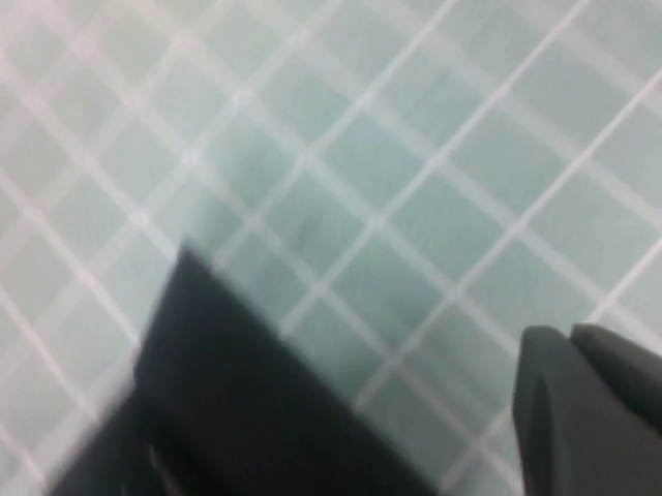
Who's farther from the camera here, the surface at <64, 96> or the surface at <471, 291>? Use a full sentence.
Ranking the surface at <64, 96> and the surface at <471, 291> by depth, the farther comes out as the surface at <64, 96>.
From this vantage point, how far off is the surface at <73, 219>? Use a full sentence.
The estimated depth of the surface at <73, 219> from the camera is 35.1 cm.
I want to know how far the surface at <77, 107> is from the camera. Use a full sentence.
In camera coordinates, the surface at <77, 107> has a depth of 36.6 cm.
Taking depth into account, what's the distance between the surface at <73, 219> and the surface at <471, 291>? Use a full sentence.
In the real scene, the surface at <73, 219> and the surface at <471, 291> are separated by 21.9 cm, point to point.
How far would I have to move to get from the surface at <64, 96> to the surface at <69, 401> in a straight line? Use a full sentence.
Measured point to point, the surface at <64, 96> and the surface at <69, 401> are 17.5 cm apart.
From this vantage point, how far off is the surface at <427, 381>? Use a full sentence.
From the lens, the surface at <427, 381> is about 29.2 cm away.
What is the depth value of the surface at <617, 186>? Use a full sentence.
The camera sees the surface at <617, 186> at a depth of 29.2 cm.
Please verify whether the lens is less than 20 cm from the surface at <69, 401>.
No.
